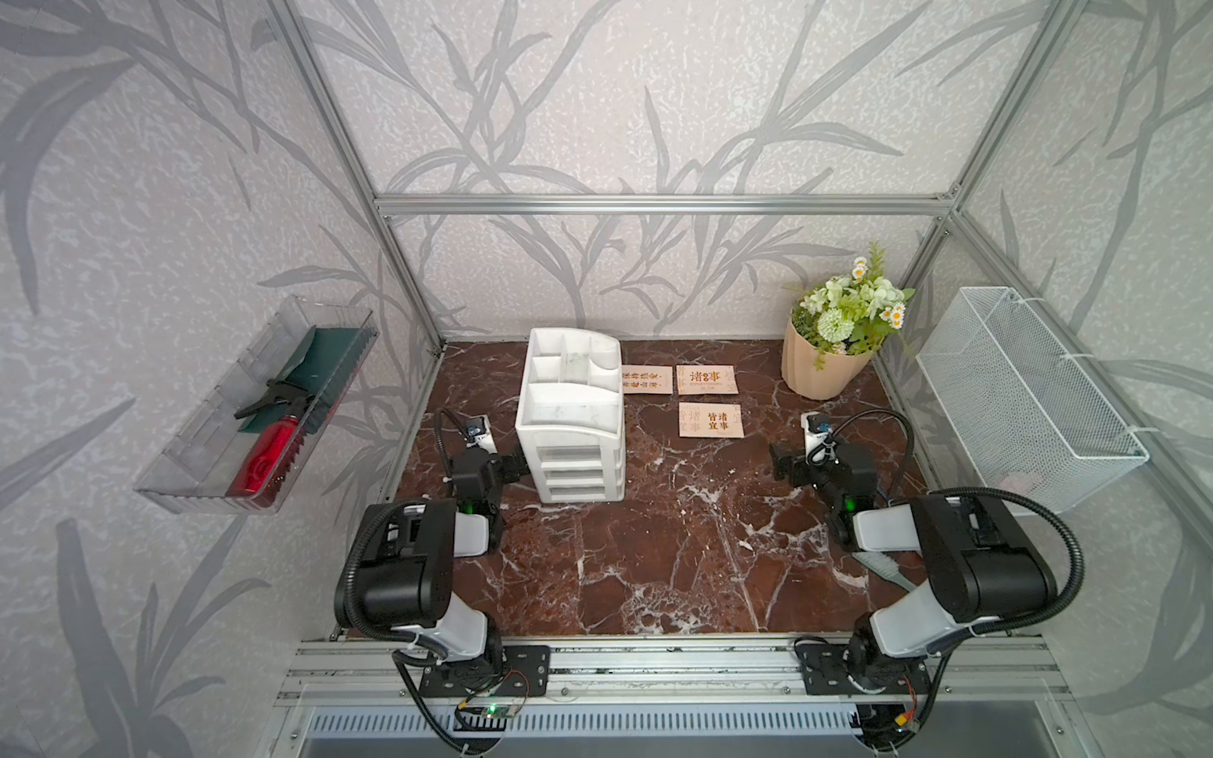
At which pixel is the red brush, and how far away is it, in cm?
(268, 467), 59.1 cm
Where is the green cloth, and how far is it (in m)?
(321, 367), 0.744 m
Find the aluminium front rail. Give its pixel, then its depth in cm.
(736, 671), 76.3 cm
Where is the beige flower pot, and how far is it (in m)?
(802, 376), 1.039 m
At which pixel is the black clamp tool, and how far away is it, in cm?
(299, 398), 66.7 cm
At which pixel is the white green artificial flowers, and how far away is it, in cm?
(853, 313), 84.2 cm
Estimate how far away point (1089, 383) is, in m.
0.662
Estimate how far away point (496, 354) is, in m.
1.200
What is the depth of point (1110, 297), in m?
0.673
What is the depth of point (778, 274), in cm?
113.6
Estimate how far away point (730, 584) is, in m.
0.840
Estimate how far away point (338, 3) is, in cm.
72.3
